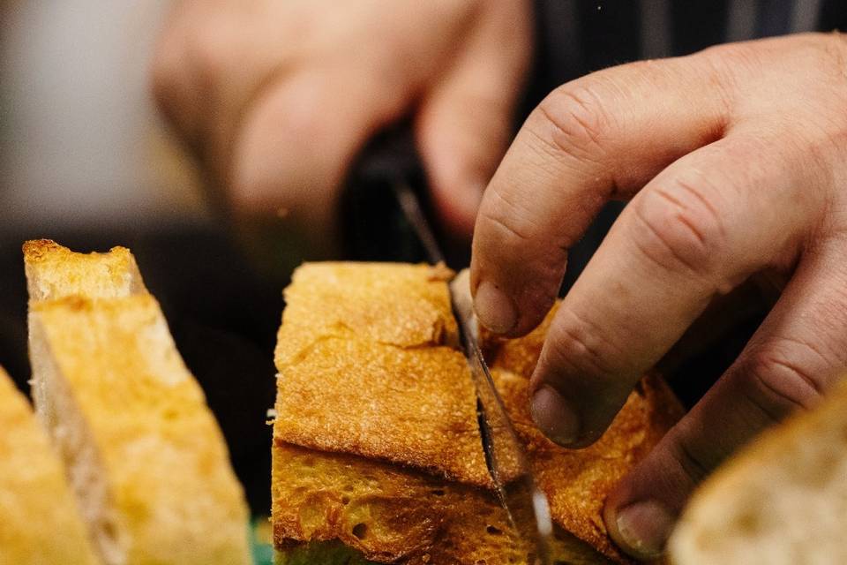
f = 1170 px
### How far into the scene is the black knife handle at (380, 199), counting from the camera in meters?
0.434 metres

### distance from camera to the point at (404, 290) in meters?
0.362 metres

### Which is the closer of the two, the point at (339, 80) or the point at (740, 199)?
the point at (740, 199)

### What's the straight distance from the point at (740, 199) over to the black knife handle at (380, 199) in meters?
0.181 metres

